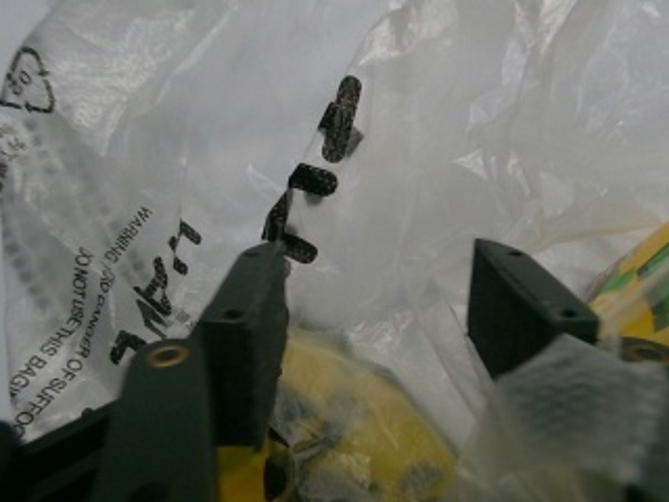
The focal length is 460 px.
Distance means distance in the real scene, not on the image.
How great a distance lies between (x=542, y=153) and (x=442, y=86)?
0.050 m

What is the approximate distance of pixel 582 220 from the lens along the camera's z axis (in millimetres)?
168

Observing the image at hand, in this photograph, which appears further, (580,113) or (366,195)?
(580,113)

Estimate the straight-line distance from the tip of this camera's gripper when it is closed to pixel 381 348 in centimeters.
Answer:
1.8

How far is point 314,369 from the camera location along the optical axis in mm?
101

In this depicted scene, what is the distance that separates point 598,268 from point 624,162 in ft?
0.196

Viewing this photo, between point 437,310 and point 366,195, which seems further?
point 366,195

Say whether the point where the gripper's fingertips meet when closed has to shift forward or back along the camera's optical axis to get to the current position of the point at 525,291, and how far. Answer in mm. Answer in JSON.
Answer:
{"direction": "back", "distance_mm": 34}

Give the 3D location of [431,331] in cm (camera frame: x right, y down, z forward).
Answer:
(2.6, 2.2, 12.3)

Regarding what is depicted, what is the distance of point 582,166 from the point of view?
0.182 metres

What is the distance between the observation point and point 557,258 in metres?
0.159

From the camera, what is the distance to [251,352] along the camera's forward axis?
0.232ft

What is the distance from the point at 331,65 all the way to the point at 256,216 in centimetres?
8.0

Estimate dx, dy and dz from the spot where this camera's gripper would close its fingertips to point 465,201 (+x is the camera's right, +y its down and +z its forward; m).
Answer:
(0.039, -0.025, 0.052)

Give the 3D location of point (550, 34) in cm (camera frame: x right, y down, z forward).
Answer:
(10.3, -10.3, 21.6)

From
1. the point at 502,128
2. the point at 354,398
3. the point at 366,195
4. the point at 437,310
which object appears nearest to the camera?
the point at 354,398

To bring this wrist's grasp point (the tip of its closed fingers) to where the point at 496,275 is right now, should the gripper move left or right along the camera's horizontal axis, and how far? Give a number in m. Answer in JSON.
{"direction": "right", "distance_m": 0.023}

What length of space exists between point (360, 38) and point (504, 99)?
6.8 cm

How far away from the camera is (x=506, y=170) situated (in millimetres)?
175

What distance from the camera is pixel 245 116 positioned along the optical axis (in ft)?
0.577

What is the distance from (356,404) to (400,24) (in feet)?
0.569

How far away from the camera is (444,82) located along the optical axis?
0.193 meters

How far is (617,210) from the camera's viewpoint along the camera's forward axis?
172mm

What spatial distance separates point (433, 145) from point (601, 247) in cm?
7.1

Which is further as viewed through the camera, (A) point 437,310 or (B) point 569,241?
(B) point 569,241

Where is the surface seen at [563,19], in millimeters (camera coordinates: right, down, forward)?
(111, -112, 220)

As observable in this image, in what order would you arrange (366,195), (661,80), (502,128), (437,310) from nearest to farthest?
(437,310) < (366,195) < (502,128) < (661,80)
